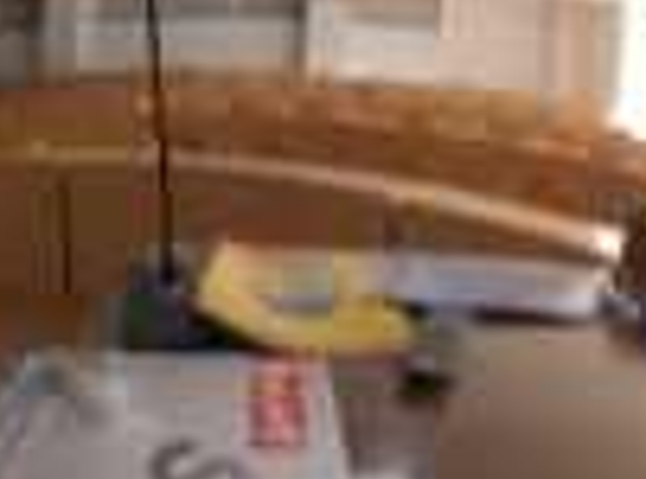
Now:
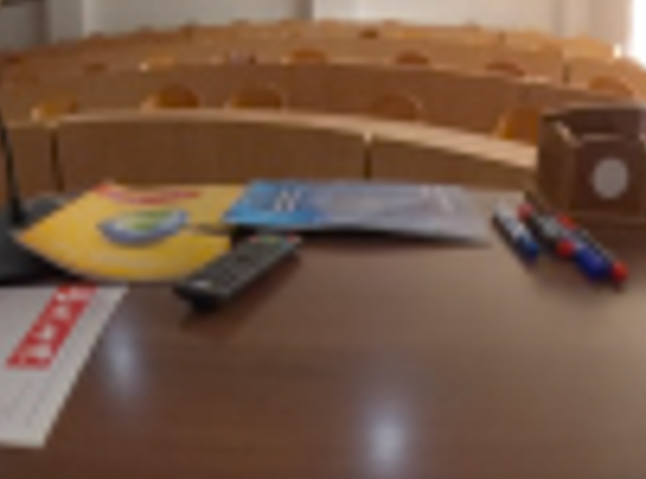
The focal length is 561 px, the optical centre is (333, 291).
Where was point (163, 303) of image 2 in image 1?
[377, 379]
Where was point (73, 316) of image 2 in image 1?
[294, 392]
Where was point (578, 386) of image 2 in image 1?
out of view
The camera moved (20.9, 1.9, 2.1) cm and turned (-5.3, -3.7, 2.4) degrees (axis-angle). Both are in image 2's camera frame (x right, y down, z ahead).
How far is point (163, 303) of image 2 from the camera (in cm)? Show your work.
Match in image 1: (377, 379)
Lens distortion: small
Without the rotation = (377, 379) rotated by (5.3, 3.7, -2.4) degrees = (416, 324)
Shift in x = 416 - 163 = 253 px
Pixels from centre = 416 - 333 = 83 px
Depth = (focal length × move right - pixels from centre × move ahead) / shift = (561 × 20.9 - 83 × 2.1) / 253 = (11724.9 - 174.3) / 253 = 11550.6 / 253 = 45.7 cm
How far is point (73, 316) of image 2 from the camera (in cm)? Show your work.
Match in image 1: (294, 392)
Lens distortion: too large to triangulate
Depth ≈ 41.7 cm
